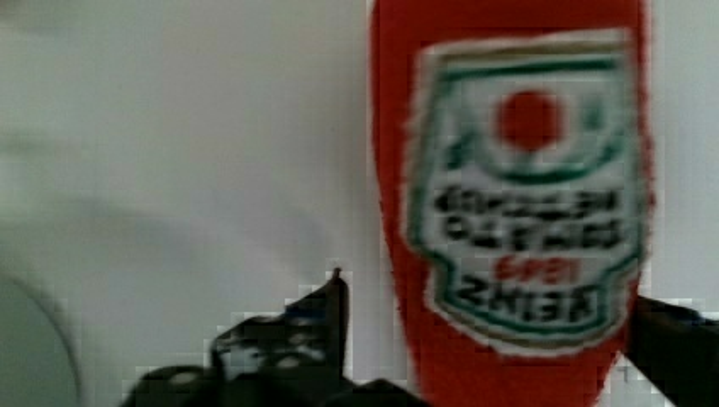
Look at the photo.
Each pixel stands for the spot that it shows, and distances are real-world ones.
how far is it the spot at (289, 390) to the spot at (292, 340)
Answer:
22mm
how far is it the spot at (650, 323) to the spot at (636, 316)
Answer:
5mm
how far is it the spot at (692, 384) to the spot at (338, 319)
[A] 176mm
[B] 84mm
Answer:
B
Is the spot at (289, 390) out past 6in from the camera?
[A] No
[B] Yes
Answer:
A
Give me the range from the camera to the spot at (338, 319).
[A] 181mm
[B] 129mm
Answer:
B
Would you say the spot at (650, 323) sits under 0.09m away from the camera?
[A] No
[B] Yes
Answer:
A
